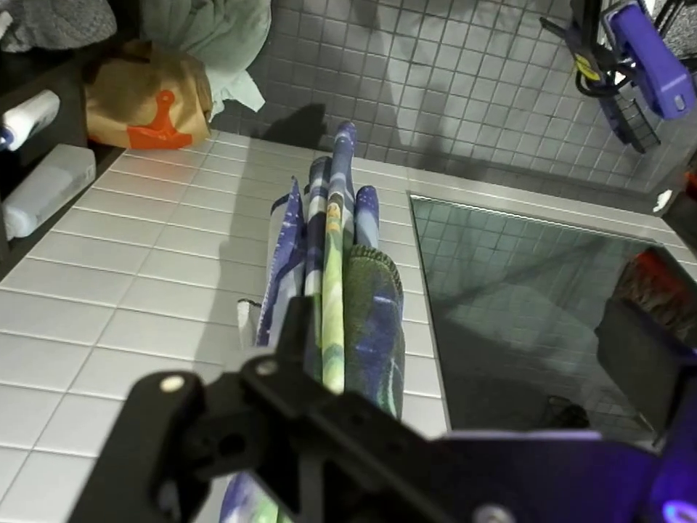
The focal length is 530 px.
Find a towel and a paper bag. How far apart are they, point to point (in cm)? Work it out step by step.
Towel: pixel (375, 353), depth ≈ 55.9 cm
Paper bag: pixel (149, 99), depth ≈ 94.9 cm
Difference across the image ≈ 55.1 cm
Depth difference = 94.9 - 55.9 = 39.0 cm
Straight-line distance = sqrt(difference across the image^2 + depth difference^2) = sqrt(55.1^2 + 39.0^2) = 67.5 cm
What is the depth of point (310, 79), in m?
1.24
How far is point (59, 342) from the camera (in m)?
0.65
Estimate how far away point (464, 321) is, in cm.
171.6
